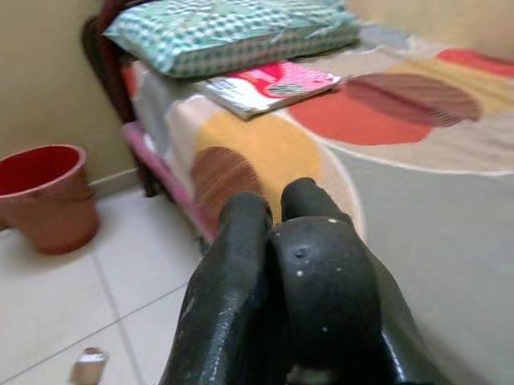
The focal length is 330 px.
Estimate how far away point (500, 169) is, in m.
0.505
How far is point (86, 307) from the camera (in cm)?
93.1
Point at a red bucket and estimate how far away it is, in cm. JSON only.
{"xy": [46, 202], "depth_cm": 93.5}
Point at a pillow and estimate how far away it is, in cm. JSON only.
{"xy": [188, 38], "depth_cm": 68.8}
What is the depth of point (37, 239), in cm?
102.1
